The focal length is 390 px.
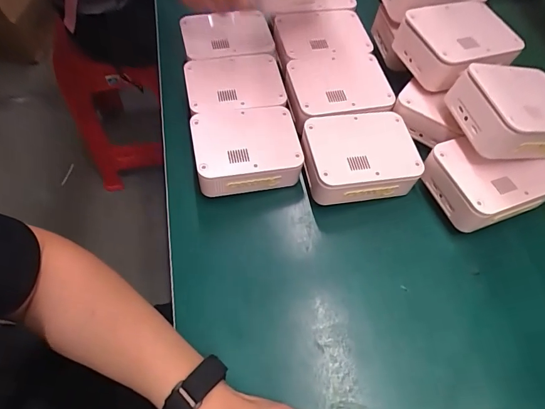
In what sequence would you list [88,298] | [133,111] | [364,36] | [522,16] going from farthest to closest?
[133,111] → [522,16] → [364,36] → [88,298]

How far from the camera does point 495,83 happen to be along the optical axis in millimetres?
405

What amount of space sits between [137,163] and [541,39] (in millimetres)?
1111

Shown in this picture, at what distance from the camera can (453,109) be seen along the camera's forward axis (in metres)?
0.44

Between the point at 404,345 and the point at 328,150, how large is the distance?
246 millimetres

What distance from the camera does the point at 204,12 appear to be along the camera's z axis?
55.0 centimetres

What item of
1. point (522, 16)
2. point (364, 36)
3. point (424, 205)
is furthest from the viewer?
point (522, 16)

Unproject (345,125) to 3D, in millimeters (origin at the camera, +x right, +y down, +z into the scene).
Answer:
(92, -99, 487)

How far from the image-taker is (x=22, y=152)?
5.287 feet

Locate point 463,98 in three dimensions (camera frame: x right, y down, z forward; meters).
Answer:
(0.209, -0.115, 0.424)

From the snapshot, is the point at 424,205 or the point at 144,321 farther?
the point at 424,205

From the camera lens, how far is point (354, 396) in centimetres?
38.3

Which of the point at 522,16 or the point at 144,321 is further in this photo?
the point at 522,16

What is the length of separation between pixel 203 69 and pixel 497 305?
45.7 cm

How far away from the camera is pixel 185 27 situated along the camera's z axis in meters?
0.60

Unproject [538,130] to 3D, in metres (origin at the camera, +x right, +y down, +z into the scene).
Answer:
(0.257, -0.071, 0.376)

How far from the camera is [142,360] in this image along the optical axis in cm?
34.7

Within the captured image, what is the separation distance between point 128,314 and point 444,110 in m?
0.42

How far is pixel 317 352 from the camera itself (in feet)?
1.33

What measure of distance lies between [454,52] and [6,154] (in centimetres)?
176.4

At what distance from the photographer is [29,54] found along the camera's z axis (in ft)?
4.89

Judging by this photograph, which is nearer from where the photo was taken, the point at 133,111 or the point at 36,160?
the point at 133,111

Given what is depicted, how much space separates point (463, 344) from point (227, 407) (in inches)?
9.88
